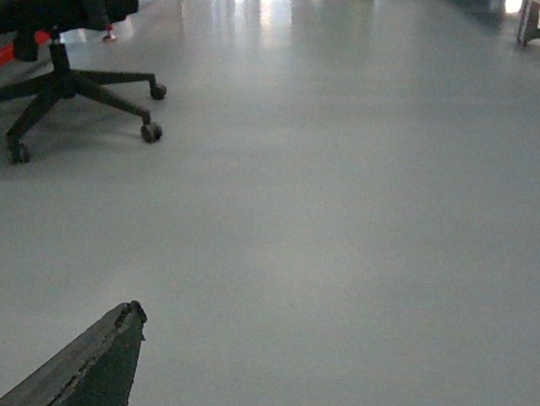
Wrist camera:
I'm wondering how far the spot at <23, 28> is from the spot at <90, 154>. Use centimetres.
Just about 37.7 centimetres.
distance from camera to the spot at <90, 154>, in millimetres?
I'd estimate 1514 millimetres.
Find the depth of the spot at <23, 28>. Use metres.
1.301 metres or so.
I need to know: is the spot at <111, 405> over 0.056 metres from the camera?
Yes.
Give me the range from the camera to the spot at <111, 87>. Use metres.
Estimated at 2.045 metres.
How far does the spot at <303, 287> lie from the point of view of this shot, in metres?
0.990 metres.
